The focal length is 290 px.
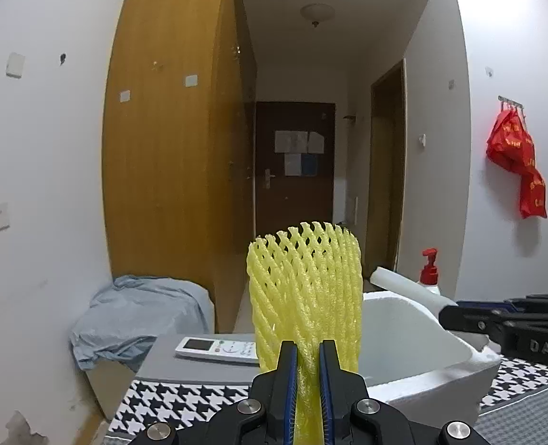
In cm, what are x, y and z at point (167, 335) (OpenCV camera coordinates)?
(-21.5, 21.3, 52.1)

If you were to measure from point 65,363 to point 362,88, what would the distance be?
11.326ft

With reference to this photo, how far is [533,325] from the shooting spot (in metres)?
0.10

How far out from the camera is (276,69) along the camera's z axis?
11.790ft

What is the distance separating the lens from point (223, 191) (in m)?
1.74

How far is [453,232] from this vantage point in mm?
1356

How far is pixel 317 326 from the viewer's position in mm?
120

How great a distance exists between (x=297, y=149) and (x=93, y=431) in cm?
359.7

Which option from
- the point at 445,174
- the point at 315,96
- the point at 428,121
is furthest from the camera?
the point at 315,96

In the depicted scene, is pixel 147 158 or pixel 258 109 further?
pixel 258 109

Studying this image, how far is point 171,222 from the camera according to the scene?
137.1 cm

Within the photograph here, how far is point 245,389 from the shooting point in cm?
37.0

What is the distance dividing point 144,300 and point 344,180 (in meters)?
3.14

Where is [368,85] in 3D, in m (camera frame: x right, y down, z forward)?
(0.936, -1.487, 2.770)

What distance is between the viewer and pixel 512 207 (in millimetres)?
1213

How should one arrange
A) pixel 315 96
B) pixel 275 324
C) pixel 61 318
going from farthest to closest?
pixel 315 96 → pixel 61 318 → pixel 275 324

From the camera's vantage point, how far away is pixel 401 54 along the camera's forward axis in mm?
1896

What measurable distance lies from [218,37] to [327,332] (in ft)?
5.13

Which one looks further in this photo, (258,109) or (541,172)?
(258,109)

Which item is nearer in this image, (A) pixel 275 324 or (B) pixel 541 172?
(A) pixel 275 324

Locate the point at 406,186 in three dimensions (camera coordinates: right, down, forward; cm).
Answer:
(94.5, -28.8, 197.4)

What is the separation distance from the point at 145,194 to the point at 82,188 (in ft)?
1.08

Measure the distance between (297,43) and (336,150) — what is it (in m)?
1.51
